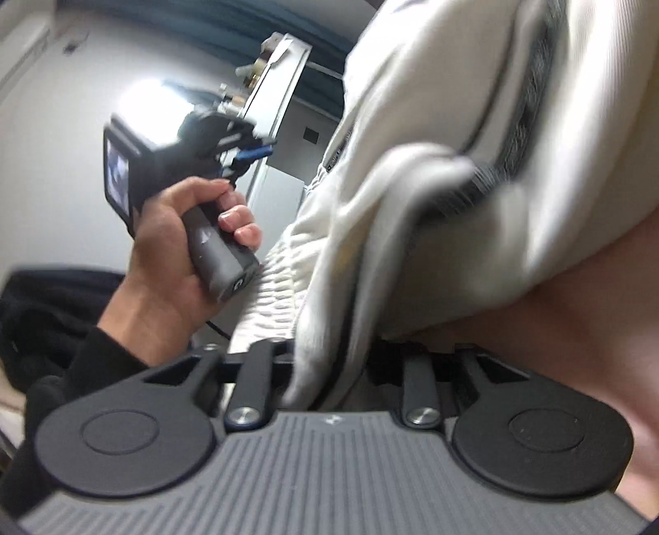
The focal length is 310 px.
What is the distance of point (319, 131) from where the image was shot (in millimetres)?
1917

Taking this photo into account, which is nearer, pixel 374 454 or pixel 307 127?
pixel 374 454

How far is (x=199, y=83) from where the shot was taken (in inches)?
63.69

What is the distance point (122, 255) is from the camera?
129.5 cm

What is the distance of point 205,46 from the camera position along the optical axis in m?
1.385

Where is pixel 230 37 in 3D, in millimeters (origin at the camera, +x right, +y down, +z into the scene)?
(-632, -1322, 1358)

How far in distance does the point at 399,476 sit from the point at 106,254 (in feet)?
5.600

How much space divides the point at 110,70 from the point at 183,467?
2314mm

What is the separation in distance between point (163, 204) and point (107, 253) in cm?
148.0

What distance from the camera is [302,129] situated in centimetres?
187.7

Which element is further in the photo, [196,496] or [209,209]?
[209,209]

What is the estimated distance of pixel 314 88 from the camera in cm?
162.5

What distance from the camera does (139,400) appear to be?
0.179 feet

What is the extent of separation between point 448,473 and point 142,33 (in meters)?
2.347

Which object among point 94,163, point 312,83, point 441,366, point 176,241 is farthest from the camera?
point 312,83

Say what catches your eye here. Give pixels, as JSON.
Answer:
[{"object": "sweatpants", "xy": [453, 144]}, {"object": "ribbed waistband", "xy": [272, 296]}]

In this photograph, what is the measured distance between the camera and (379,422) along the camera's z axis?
0.057 metres

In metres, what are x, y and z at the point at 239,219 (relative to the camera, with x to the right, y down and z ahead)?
(-0.080, -0.036, 0.236)
